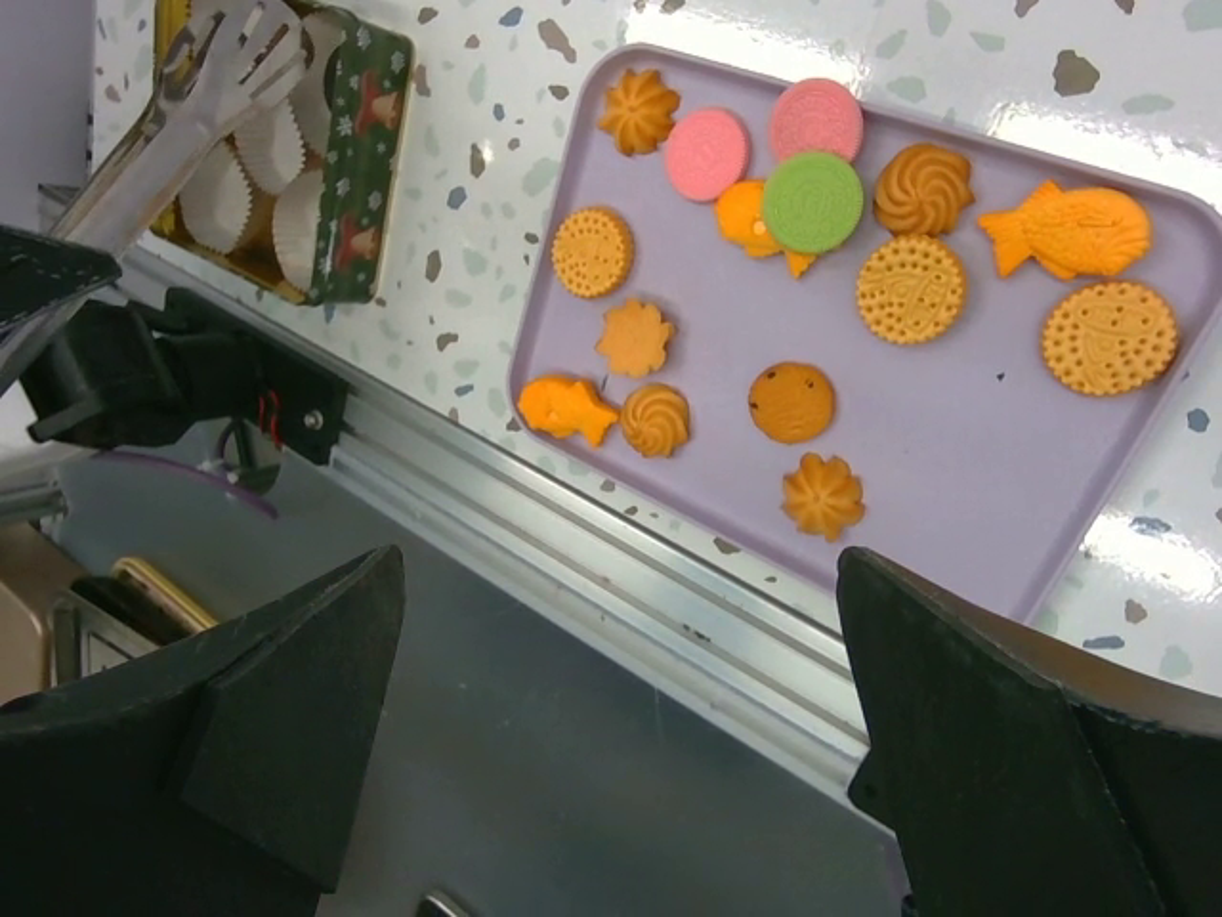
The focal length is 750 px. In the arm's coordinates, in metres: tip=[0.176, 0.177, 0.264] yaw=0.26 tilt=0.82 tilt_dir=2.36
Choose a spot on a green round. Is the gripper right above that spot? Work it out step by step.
Green round: pixel (812, 205)
Where the gripper would land: (869, 417)
Gap right in the picture ≈ -0.026 m
Gap up in the picture ≈ 0.098 m
Picture right, in the arm's axes = (cos(yaw), sin(yaw)) = (cos(0.26), sin(0.26)) = (0.966, 0.257)
Picture up, in the arm's axes = (-sin(yaw), cos(yaw)) = (-0.257, 0.966)
Move = gap right * picture right + gap up * picture up = -0.026 * (0.966, 0.257) + 0.098 * (-0.257, 0.966) = (-0.050, 0.088) m
Target = tip + move = (0.176, 0.177) + (-0.050, 0.088) = (0.126, 0.265) m
Length of the move = sqrt((-0.050)^2 + 0.088^2) = 0.101 m
Lined up (within 0.02 m)? 0.101 >= 0.02, so no
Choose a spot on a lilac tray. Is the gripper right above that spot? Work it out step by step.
Lilac tray: pixel (986, 467)
Where the gripper would land: (869, 417)
Gap right in the picture ≈ 0.054 m
Gap up in the picture ≈ -0.019 m
Picture right, in the arm's axes = (cos(yaw), sin(yaw)) = (cos(0.26), sin(0.26)) = (0.966, 0.257)
Picture up, in the arm's axes = (-sin(yaw), cos(yaw)) = (-0.257, 0.966)
Move = gap right * picture right + gap up * picture up = 0.054 * (0.966, 0.257) + (-0.019) * (-0.257, 0.966) = (0.057, -0.004) m
Target = tip + move = (0.176, 0.177) + (0.057, -0.004) = (0.233, 0.173) m
Length of the move = sqrt(0.057^2 + (-0.004)^2) = 0.057 m
Lined up (within 0.02 m)? 0.057 >= 0.02, so no
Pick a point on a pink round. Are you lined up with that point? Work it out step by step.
Pink round: pixel (707, 148)
Where the gripper would land: (869, 417)
Gap right in the picture ≈ -0.082 m
Gap up in the picture ≈ 0.131 m
Picture right, in the arm's axes = (cos(yaw), sin(yaw)) = (cos(0.26), sin(0.26)) = (0.966, 0.257)
Picture up, in the arm's axes = (-sin(yaw), cos(yaw)) = (-0.257, 0.966)
Move = gap right * picture right + gap up * picture up = -0.082 * (0.966, 0.257) + 0.131 * (-0.257, 0.966) = (-0.113, 0.105) m
Target = tip + move = (0.176, 0.177) + (-0.113, 0.105) = (0.063, 0.282) m
Length of the move = sqrt((-0.113)^2 + 0.105^2) = 0.154 m
Lined up (within 0.02 m)? 0.154 >= 0.02, so no
